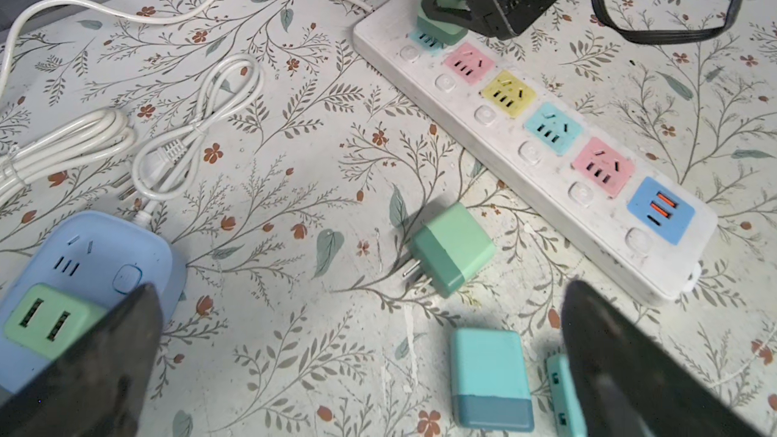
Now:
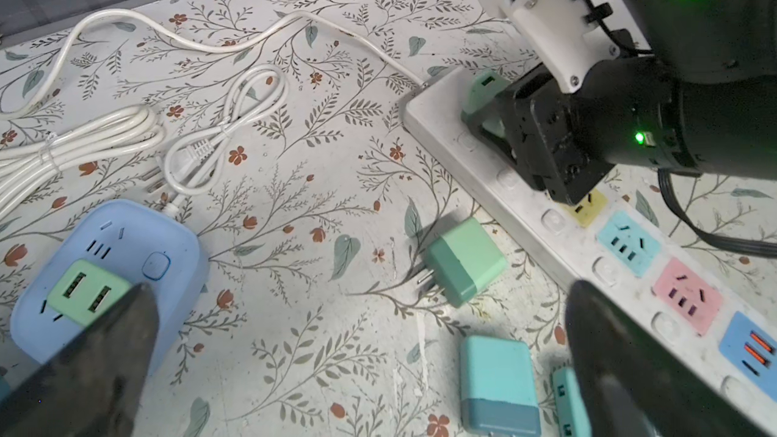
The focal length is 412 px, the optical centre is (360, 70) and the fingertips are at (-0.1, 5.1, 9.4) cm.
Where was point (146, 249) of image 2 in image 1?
[116, 262]
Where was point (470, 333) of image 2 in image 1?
[460, 324]
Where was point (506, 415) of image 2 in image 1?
[497, 411]
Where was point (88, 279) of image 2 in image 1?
[46, 304]
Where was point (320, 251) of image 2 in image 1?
[302, 248]
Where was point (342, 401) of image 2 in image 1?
[329, 404]
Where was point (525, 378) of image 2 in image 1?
[517, 368]
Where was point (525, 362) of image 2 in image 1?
[518, 352]
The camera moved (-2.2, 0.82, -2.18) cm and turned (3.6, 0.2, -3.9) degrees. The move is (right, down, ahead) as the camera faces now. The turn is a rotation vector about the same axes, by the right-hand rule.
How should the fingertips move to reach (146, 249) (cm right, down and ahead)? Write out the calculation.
In image 1: (116, 262)
Lens distortion: small
With the camera's turn undone = (116, 262) rotated by (-3.6, -0.2, 3.9) degrees = (93, 277)
Shift in x = 93 - 146 = -53 px
Pixels from centre = 93 - 360 = -267 px
Depth = (focal length * move right - pixels from centre * move ahead) / shift = (412 * (-2.2) - (-267) * (-2.18)) / (-53) = (-906.4 - 582.06) / (-53) = -1488.46 / (-53) = 28.1 cm
Right of the camera: about -14.6 cm
Down from the camera: about 11.4 cm
Offset = (right, down, depth) - fingertips = (-14.6, 11.4, 28.1) - (-0.1, 5.1, 9.4) = (-14.5, 6.3, 18.7) cm
Between the fingers? no
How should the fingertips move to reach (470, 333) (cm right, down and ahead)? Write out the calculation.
In image 1: (460, 324)
Lens distortion: small
With the camera's turn undone = (460, 324) rotated by (-3.6, -0.2, 3.9) degrees = (444, 368)
Shift in y = 368 - 333 = 35 px
Pixels from centre = 368 - 70 = 298 px
Depth = (focal length * move down - pixels from centre * move ahead) / shift = (412 * 0.82 - 298 * (-2.18)) / 35 = (337.84 - (-649.64)) / 35 = 987.48 / 35 = 28.2 cm
Right of the camera: about 7.6 cm
Down from the camera: about 16.9 cm
Offset = (right, down, depth) - fingertips = (7.6, 16.9, 28.2) - (-0.1, 5.1, 9.4) = (7.7, 11.8, 18.8) cm
Between the fingers? no
